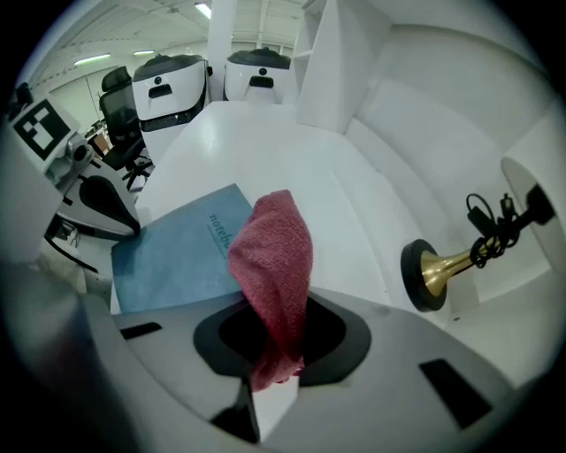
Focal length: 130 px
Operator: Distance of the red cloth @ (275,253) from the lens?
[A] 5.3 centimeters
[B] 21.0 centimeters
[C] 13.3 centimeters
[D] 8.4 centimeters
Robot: D
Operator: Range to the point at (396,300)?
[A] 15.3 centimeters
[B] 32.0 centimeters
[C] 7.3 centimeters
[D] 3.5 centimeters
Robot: A
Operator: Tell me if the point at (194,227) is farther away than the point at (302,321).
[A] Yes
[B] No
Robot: A
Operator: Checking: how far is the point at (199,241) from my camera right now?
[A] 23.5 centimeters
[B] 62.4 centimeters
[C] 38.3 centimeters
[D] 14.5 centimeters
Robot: D
